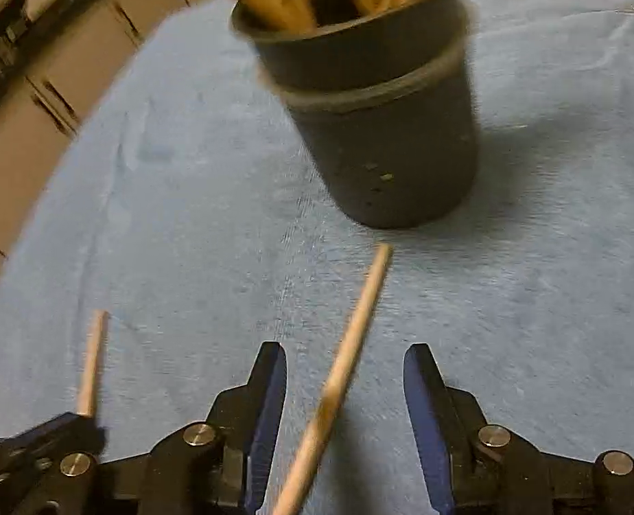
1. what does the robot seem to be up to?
picking up a wooden stick, maybe to put it in the cup
2. Check: pixel (309, 185) nearer than 10 cm to camera? Return JSON.
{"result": false}
3. hey which is further back, the holder seen at (384, 122) or pixel (296, 426)
Return JSON.
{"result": "pixel (296, 426)"}
4. Which has the lower depth value, the point seen at (90, 361) or pixel (553, 443)? Return JSON.
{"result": "pixel (553, 443)"}
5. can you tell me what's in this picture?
a black gripper is open around a thin wooden stick on a blue cloth, with a dark cup behind it and cabinets in the background.
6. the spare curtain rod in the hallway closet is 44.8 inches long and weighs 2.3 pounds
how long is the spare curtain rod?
44.8 inches
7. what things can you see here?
dark cup, wooden sticks, blue cloth, gripper fingers, cabinets
8. Let me check the distance from the point seen at (90, 361) to pixel (594, 80). (Unit: cm) Return JSON.
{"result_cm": 32.3}
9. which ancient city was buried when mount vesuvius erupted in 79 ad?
the roman city of pompeii was buried, along with nearby towns like herculaneum.
